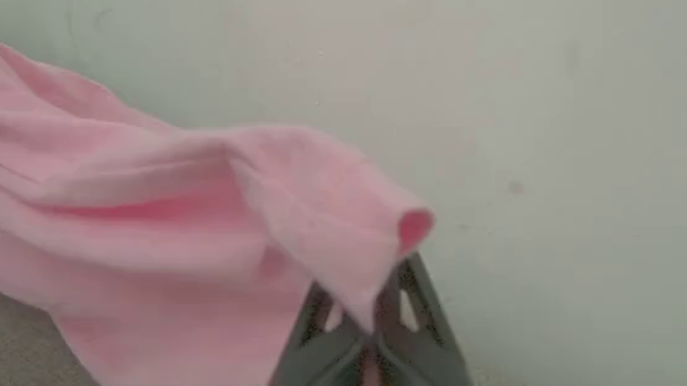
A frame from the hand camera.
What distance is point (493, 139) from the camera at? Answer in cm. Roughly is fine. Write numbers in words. Thirty-six centimetres
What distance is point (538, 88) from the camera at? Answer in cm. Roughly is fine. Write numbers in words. Thirty-four centimetres
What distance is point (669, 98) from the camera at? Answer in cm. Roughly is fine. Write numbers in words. Thirty-one centimetres
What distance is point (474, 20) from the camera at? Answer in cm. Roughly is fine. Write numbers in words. Thirty-five centimetres
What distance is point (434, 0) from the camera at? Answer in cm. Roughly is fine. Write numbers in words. Thirty-five centimetres
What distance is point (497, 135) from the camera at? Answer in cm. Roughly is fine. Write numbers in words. Thirty-six centimetres
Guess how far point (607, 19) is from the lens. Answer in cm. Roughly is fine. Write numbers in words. Thirty-one centimetres
